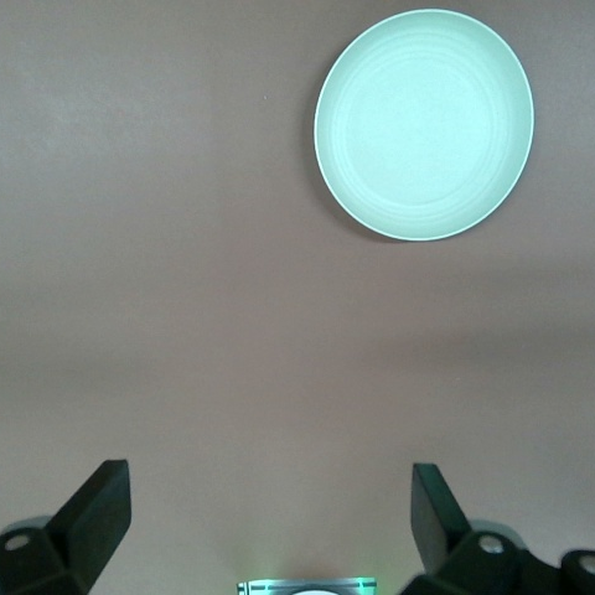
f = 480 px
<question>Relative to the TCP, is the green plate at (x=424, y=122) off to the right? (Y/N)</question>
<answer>Y</answer>
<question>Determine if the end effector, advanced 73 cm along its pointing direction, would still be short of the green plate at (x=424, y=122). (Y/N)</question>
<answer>N</answer>
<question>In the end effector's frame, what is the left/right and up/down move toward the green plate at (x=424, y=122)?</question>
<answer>14.0 cm to the right, 20.7 cm up</answer>
